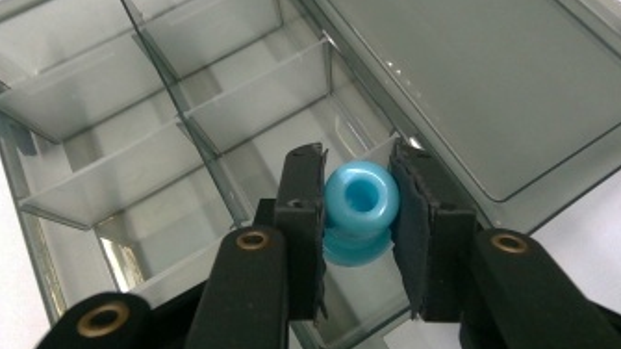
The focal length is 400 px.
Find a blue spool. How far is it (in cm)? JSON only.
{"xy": [362, 190], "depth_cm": 9.6}
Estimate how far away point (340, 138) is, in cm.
18.6
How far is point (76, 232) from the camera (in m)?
0.179
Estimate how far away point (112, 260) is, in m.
0.172
